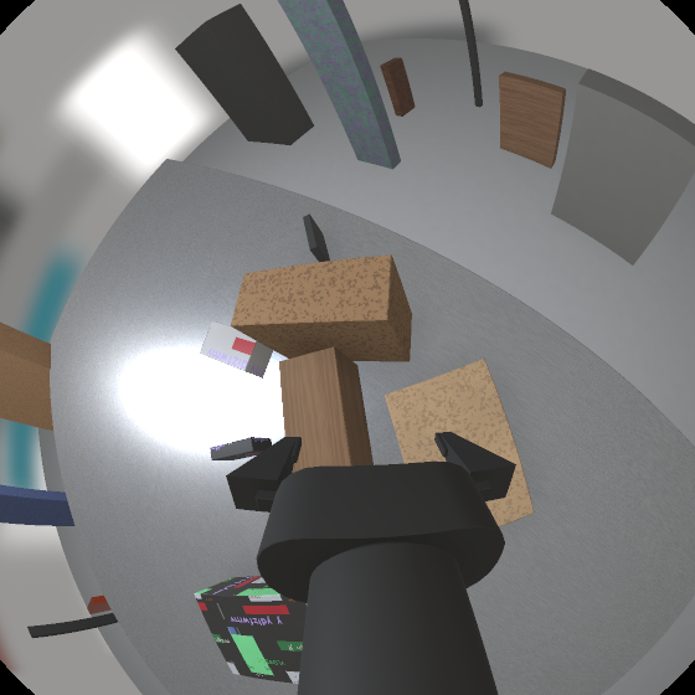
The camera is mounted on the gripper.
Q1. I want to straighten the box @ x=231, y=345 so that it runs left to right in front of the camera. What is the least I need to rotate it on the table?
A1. 20 deg

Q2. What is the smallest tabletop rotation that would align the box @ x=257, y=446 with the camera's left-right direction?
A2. 15 deg

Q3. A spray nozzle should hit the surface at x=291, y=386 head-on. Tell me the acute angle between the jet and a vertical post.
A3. 0 deg

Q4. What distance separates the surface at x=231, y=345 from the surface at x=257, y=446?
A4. 0.13m

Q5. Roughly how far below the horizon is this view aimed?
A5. 63 deg

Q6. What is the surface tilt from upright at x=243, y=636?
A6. 90 deg

